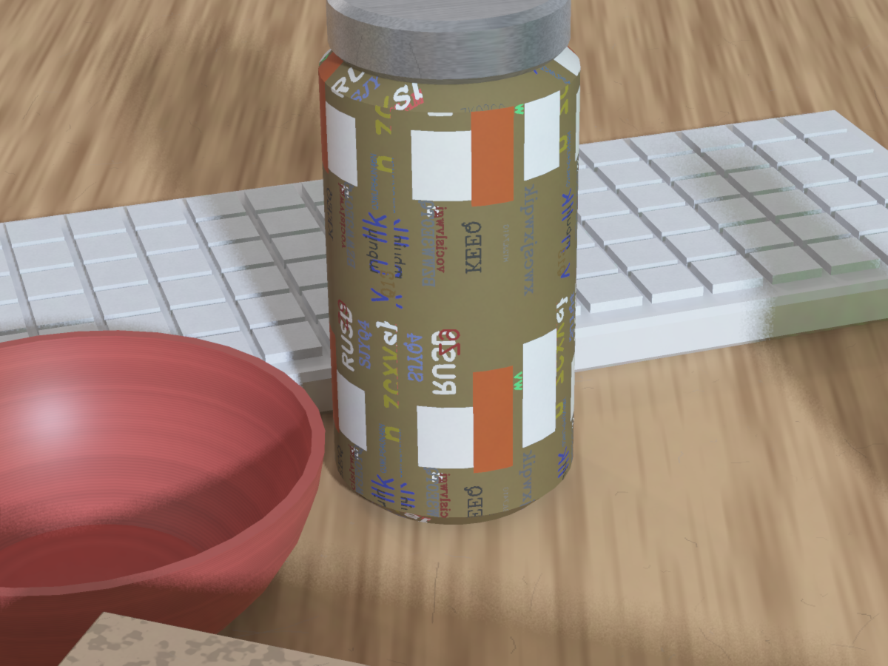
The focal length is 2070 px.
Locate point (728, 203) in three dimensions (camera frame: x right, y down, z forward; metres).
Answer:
(0.089, -0.041, 0.652)

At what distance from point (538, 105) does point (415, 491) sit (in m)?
0.104

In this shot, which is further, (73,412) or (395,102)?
(73,412)

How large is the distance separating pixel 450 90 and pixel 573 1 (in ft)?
1.403

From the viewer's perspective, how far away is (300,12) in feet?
2.862

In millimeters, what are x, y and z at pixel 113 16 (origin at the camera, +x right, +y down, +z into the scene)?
(-139, -133, 870)

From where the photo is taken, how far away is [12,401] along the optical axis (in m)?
0.516

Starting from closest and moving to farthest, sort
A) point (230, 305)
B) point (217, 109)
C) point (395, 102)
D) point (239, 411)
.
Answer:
point (395, 102) → point (239, 411) → point (230, 305) → point (217, 109)

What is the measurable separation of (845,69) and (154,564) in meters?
0.410

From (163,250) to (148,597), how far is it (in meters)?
0.218

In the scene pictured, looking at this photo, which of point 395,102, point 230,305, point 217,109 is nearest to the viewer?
point 395,102

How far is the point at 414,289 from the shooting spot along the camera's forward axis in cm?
48.5

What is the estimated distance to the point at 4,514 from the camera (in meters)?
0.510

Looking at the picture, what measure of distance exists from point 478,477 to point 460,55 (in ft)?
0.357

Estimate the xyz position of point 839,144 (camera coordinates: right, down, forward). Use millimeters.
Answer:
(132, -63, 693)

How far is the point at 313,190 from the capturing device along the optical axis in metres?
0.665

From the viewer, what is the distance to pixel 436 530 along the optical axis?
0.519 metres

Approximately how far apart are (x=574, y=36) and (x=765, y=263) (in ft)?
0.826

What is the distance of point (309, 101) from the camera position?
78.1 centimetres

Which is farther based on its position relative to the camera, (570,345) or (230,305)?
(230,305)

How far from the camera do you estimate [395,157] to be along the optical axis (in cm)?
47.1

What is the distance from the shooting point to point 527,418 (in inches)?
19.96

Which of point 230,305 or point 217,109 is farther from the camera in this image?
point 217,109
